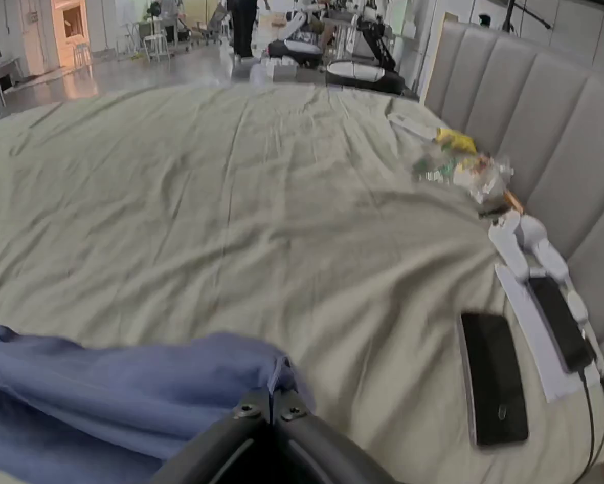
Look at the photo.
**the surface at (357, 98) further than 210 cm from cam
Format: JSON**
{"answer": false}

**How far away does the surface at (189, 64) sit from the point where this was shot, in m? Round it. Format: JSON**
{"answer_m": 3.68}

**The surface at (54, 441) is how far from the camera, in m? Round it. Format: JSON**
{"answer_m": 0.14}

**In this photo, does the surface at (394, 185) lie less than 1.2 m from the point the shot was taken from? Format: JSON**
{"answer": true}

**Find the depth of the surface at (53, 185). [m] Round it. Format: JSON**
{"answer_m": 0.39}

